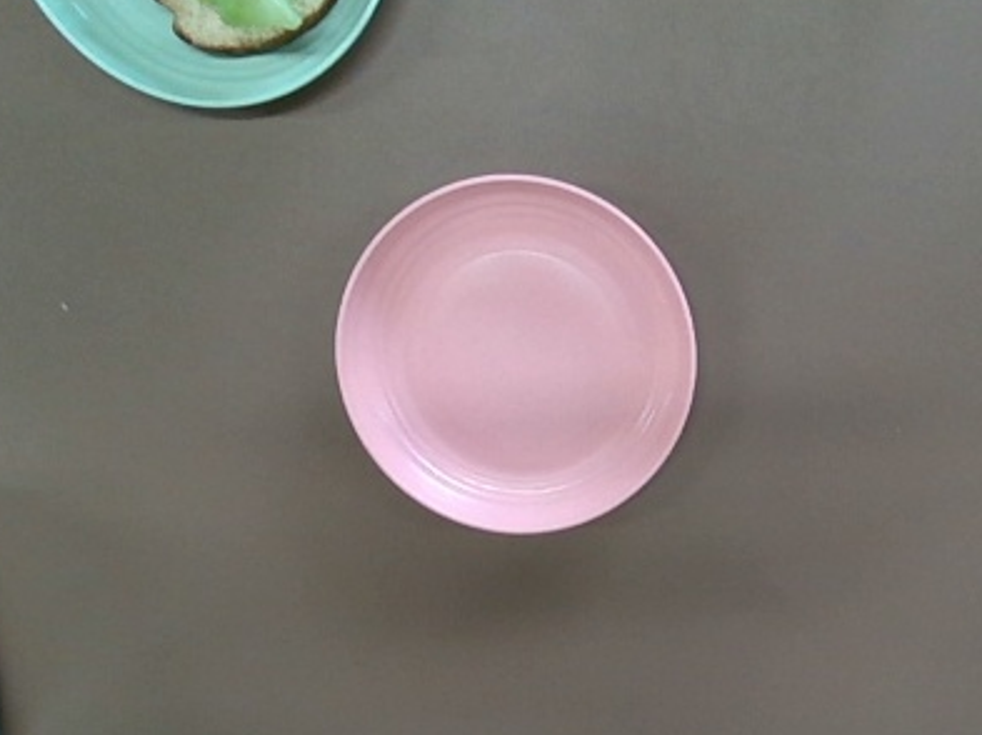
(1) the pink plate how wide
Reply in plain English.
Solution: The width of the pink plate is 20.0 cm.
